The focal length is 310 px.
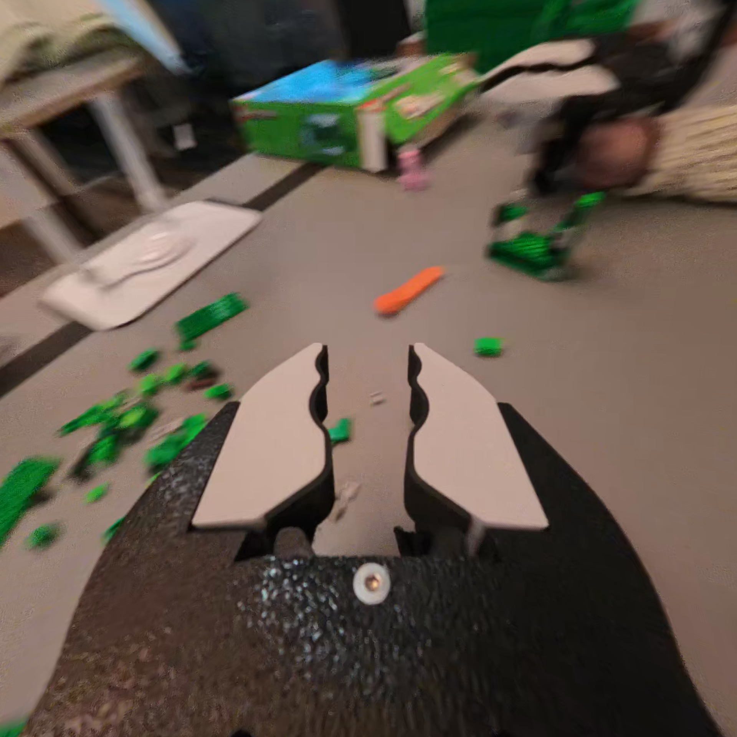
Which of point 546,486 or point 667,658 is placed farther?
point 546,486

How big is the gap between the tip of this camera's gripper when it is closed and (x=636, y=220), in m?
0.326

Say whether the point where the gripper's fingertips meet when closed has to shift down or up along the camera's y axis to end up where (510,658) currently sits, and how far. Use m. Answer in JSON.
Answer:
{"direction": "down", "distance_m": 0.048}

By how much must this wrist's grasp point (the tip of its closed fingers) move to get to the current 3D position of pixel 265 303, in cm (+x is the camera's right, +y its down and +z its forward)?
(-10.3, -5.6, 16.2)

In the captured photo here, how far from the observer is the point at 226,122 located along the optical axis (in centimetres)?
272.7

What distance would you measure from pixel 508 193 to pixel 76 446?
48.2 centimetres

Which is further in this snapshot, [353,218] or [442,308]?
[353,218]

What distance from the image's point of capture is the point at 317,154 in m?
0.476

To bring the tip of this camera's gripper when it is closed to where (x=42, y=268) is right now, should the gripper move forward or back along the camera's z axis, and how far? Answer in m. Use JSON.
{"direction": "forward", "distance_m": 1.836}

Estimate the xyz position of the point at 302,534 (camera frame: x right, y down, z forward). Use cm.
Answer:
(-1.3, 3.2, 5.9)

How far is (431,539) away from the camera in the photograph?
165 millimetres

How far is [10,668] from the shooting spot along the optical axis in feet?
0.518

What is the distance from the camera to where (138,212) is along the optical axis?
2.276 metres

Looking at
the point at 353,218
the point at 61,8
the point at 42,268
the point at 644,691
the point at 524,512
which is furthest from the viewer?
the point at 42,268

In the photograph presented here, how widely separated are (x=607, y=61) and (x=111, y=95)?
473 millimetres

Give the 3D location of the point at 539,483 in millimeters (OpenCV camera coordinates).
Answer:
(39, 26, 70)

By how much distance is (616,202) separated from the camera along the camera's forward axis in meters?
0.315

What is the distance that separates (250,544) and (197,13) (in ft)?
14.386

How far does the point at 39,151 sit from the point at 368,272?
380.5cm

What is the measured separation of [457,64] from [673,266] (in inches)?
17.74

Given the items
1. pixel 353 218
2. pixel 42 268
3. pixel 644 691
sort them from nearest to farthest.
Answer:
1. pixel 644 691
2. pixel 353 218
3. pixel 42 268

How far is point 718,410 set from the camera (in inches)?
7.25

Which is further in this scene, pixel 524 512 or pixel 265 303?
pixel 265 303

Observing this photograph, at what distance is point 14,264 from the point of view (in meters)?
2.084

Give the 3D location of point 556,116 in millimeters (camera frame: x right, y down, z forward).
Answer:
(154, -206, 253)

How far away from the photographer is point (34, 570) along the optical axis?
18.5 cm

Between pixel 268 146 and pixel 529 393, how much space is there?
577mm
